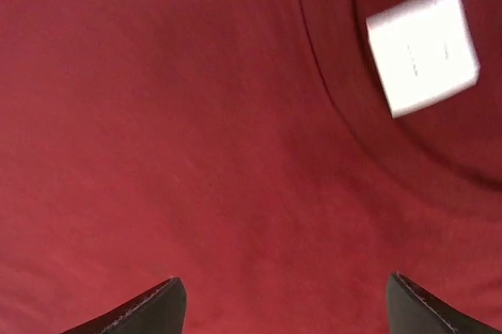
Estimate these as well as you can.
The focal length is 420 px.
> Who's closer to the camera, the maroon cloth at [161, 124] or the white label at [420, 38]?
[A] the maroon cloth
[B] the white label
[B]
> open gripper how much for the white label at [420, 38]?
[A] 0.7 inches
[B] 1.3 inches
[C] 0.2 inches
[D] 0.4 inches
[B]
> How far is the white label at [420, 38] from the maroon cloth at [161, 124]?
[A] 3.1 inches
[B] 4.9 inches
[B]
